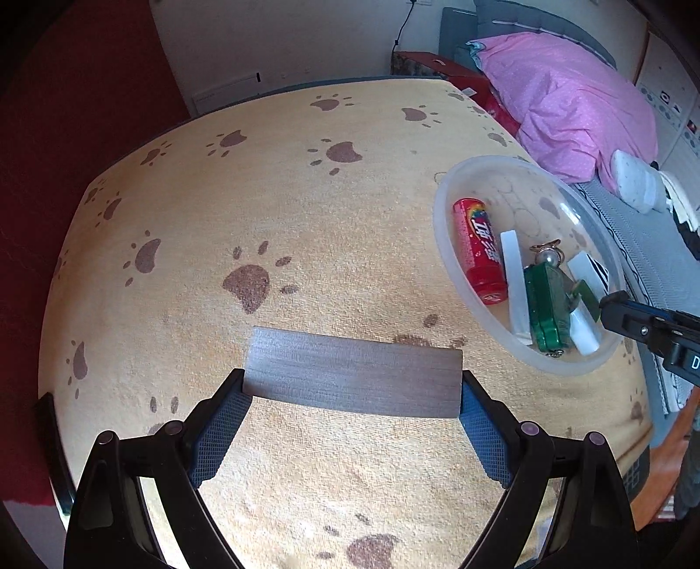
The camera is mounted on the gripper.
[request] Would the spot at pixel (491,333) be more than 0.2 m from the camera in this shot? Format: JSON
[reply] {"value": false}
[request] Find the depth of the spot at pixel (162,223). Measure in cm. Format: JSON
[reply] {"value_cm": 24.8}
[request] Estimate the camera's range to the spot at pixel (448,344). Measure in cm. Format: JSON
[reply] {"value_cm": 18.9}
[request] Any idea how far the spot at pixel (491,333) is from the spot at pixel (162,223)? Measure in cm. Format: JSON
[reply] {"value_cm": 33.9}
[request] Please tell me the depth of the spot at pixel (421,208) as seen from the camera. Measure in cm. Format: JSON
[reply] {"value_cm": 24.0}
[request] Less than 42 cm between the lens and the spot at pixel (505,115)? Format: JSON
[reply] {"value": false}
